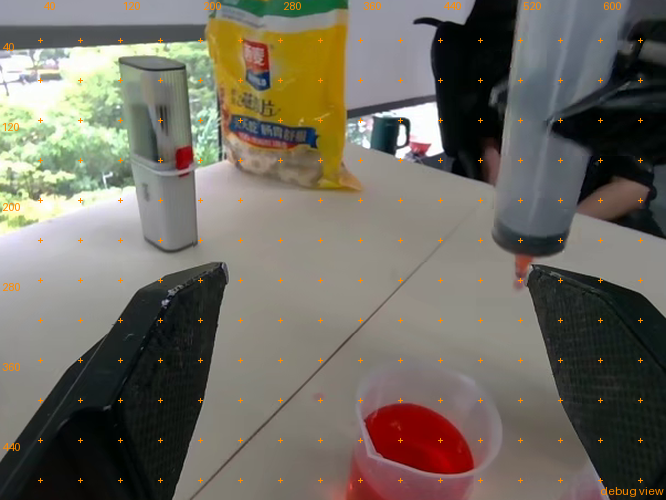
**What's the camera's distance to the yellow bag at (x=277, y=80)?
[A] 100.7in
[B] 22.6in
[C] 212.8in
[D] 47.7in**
B

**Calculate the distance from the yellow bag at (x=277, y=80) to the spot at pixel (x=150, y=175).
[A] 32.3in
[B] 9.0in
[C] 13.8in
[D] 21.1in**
B

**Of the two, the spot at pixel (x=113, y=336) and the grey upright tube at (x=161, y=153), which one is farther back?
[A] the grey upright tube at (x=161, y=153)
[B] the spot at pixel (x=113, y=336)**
A

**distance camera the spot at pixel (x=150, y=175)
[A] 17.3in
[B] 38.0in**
A

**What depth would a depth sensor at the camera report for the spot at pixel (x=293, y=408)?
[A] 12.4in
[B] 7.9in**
A

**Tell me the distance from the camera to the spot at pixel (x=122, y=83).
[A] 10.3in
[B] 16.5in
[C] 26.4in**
B

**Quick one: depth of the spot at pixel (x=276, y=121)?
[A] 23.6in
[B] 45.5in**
A

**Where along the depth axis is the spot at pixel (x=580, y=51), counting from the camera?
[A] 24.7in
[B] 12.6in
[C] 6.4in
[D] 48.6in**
C

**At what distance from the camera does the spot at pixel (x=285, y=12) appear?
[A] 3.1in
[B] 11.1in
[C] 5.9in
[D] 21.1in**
D

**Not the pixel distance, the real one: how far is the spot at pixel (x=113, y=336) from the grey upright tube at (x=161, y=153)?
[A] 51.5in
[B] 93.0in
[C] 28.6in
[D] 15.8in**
D

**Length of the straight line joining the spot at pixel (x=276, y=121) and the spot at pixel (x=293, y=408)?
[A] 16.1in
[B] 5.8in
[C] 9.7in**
A

